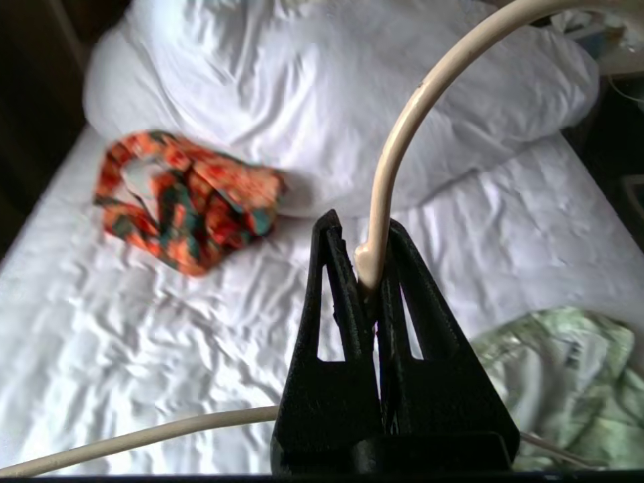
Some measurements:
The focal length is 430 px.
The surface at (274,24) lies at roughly 75.9 centimeters from the camera.
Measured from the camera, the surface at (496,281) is 68.8 centimeters away.
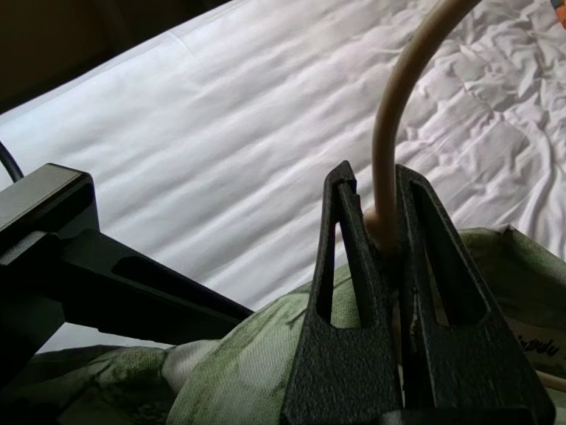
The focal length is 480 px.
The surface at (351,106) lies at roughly 67.7 centimeters from the camera.
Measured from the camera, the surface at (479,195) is 59.5 centimeters away.
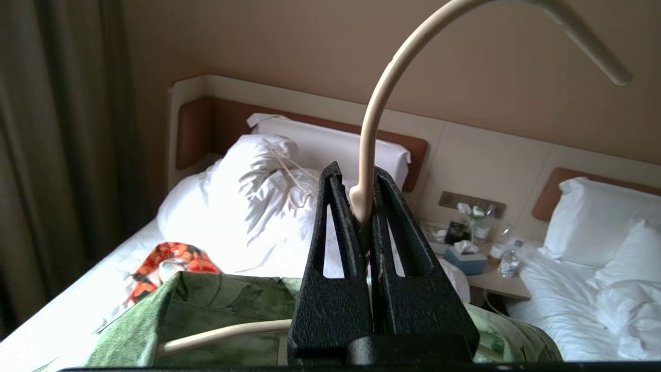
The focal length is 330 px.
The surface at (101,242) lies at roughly 181.8 centimeters from the camera.
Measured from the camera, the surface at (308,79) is 164.2 centimeters away.
